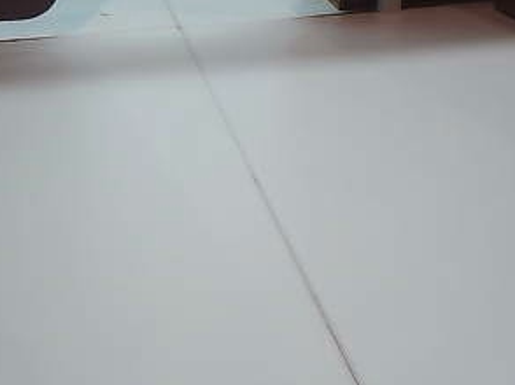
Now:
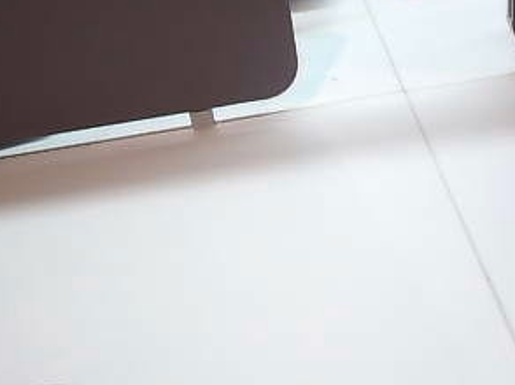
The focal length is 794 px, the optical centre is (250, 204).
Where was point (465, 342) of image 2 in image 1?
[228, 238]
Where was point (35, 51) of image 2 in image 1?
out of view
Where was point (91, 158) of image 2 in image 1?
out of view
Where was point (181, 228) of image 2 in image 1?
out of view
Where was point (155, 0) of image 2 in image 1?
out of view
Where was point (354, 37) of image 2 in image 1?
out of view
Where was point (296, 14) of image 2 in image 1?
out of view
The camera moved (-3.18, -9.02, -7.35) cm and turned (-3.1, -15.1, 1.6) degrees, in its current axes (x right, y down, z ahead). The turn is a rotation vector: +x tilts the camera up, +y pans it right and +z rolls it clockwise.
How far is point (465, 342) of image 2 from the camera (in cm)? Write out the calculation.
Same point in image 1: (228, 238)
Lens distortion: small
Without the rotation = (228, 238) rotated by (3.1, 15.1, -1.6) degrees = (441, 193)
Disparity in y = 193 − 342 = -149 px
Pixels from centre = 193 − 204 = -11 px
Depth = (focal length × move down − pixels from centre × move ahead) ÷ disparity = (794 × (-9.02) − (-11) × (-7.35)) ÷ (-149) = (-7161.88 − 80.85) ÷ (-149) = -7242.73 ÷ (-149) = 48.6 cm
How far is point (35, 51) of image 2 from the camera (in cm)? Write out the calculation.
Same point in image 1: out of view, so can't triangulate
Estimated depth ≈ 72.7 cm
